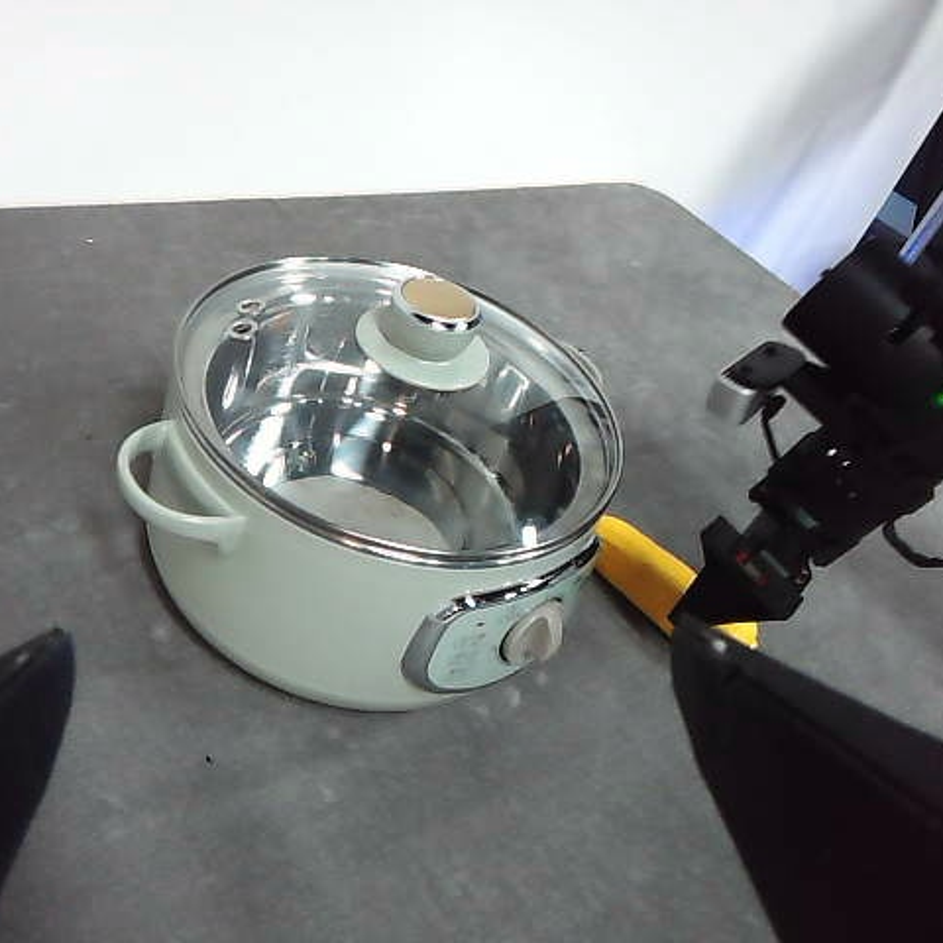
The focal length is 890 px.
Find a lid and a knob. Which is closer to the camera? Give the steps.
Lid: at (391, 456), depth ≈ 59.4 cm
Knob: at (531, 639), depth ≈ 43.2 cm
Comparison: 43.2 < 59.4
Closer: knob
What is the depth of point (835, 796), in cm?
9.5
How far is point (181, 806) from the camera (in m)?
0.419
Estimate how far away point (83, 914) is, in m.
0.375
